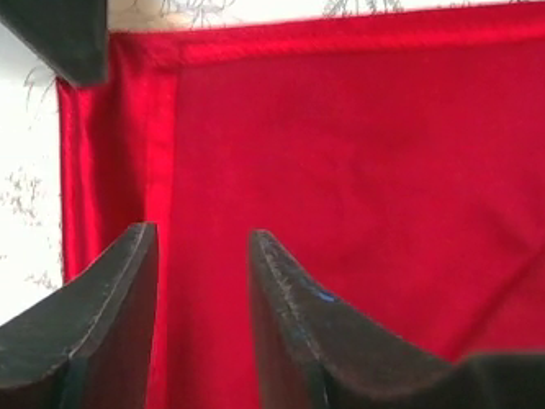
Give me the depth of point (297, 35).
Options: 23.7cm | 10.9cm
23.7cm
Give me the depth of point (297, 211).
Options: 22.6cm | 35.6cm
22.6cm
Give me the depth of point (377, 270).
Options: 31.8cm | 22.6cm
22.6cm
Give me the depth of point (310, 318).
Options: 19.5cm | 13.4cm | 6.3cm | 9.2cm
9.2cm
